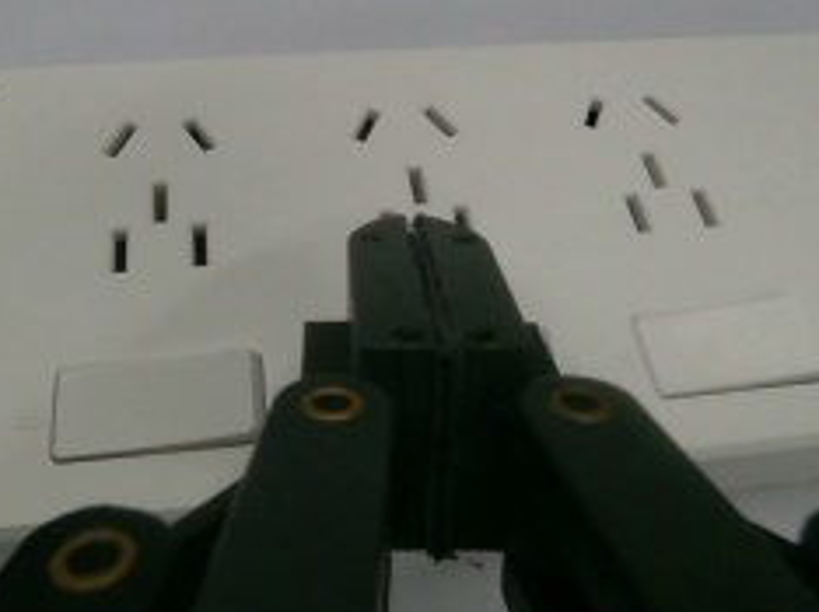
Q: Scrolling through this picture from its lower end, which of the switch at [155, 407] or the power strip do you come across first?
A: The switch
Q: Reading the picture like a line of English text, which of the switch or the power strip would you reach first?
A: The switch
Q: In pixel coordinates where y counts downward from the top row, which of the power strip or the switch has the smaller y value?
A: The power strip
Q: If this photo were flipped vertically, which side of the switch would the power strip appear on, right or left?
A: Right
